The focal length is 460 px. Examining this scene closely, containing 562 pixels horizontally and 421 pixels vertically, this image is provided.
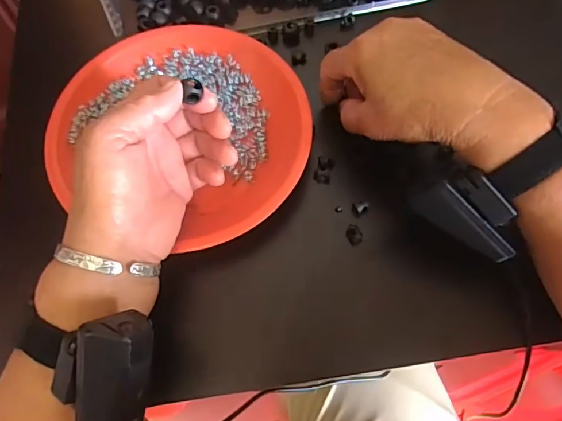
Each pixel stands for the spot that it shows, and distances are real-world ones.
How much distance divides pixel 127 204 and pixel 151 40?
0.193 meters

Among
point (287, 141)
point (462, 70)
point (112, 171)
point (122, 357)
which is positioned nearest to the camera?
point (122, 357)

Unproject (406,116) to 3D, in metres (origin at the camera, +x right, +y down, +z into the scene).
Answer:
(0.078, -0.059, 0.285)

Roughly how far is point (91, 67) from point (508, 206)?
0.323 meters

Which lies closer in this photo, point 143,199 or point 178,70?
point 143,199

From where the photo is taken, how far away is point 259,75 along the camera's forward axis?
1.229 feet

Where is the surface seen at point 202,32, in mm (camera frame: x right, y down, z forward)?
(-66, -149, 382)

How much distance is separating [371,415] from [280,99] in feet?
1.008

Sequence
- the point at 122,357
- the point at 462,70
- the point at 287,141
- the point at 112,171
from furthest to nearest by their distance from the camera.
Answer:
the point at 287,141
the point at 462,70
the point at 112,171
the point at 122,357

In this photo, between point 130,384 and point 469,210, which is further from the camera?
point 469,210

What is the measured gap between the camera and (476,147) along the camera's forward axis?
26.7 centimetres

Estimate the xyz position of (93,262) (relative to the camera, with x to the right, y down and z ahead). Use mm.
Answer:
(-100, 28, 244)

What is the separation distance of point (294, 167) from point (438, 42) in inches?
4.92

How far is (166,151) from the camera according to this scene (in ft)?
0.983

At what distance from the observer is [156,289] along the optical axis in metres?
0.284

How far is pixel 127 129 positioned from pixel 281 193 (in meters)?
0.118

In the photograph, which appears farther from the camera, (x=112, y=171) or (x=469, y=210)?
(x=469, y=210)

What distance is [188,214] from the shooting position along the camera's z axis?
0.340 m

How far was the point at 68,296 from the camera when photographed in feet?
0.798

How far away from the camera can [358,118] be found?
0.317 meters

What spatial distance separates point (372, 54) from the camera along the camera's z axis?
291 mm

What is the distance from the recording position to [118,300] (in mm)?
256

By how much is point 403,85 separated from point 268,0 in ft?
0.641
